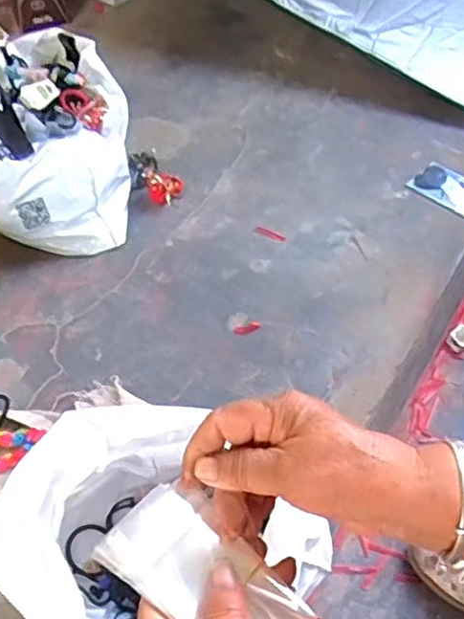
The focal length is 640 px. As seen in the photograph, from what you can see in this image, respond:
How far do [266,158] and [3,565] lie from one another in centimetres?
76.4

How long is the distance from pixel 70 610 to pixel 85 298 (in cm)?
45.7

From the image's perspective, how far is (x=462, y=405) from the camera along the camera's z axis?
0.950 m

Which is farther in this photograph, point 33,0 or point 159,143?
point 33,0

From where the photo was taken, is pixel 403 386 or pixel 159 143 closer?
pixel 403 386

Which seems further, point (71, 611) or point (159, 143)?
point (159, 143)

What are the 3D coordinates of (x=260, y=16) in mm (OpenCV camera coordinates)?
(63, -611, 1382)

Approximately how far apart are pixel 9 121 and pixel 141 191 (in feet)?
0.693

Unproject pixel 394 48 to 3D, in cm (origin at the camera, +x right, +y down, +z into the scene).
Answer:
(29.3, -46.6, 116.0)

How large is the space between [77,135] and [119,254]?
7.27 inches

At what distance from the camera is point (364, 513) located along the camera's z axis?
12.17 inches

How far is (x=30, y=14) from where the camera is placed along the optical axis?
1.450 metres

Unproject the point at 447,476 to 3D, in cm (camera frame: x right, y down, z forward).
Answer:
(10.6, 8.3, 30.6)

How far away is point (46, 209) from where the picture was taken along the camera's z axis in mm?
922

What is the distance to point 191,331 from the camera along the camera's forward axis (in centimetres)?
85.0

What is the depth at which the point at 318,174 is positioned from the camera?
104.5cm

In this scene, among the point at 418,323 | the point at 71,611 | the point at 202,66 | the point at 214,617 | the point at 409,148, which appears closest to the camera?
the point at 214,617

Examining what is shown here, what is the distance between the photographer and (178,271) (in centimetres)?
92.7

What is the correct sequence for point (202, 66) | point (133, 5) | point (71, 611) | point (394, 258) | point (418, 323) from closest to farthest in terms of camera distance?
point (71, 611) < point (418, 323) < point (394, 258) < point (202, 66) < point (133, 5)

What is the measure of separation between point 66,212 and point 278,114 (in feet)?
1.477

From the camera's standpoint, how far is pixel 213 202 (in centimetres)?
102.3

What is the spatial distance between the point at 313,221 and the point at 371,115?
1.002ft

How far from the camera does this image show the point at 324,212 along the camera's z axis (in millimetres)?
973
